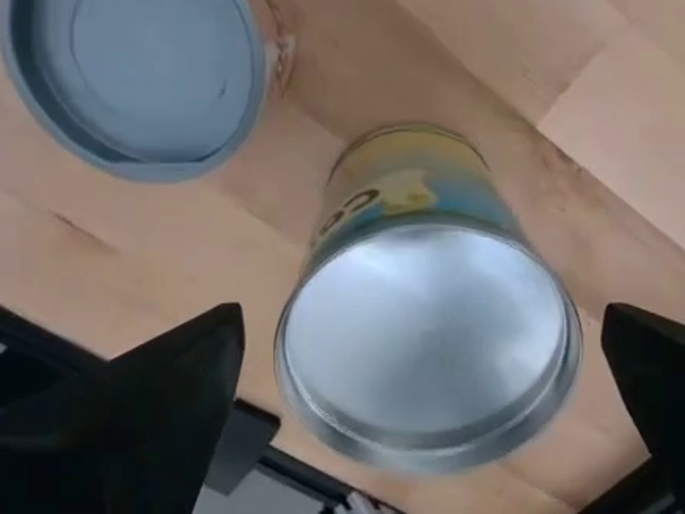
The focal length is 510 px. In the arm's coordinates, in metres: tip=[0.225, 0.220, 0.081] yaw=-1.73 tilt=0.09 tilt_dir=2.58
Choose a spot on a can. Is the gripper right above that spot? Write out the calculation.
Can: at (429, 335)
Where the gripper would land: (431, 320)
Gap right in the picture: about -0.001 m
Gap up in the picture: about 0.000 m
Picture right, in the arm's axes = (cos(yaw), sin(yaw)) = (cos(-1.73), sin(-1.73)) = (-0.159, -0.987)
Picture up, in the arm's axes = (-sin(yaw), cos(yaw)) = (0.987, -0.159)
Move = gap right * picture right + gap up * picture up = -0.001 * (-0.159, -0.987) + 0.000 * (0.987, -0.159) = (0.000, 0.001) m
Target = tip + move = (0.225, 0.220) + (0.000, 0.001) = (0.225, 0.221) m
Length of the move = sqrt(0.000^2 + 0.001^2) = 0.001 m
Lined up (within 0.02 m)? 0.001 < 0.02, so yes
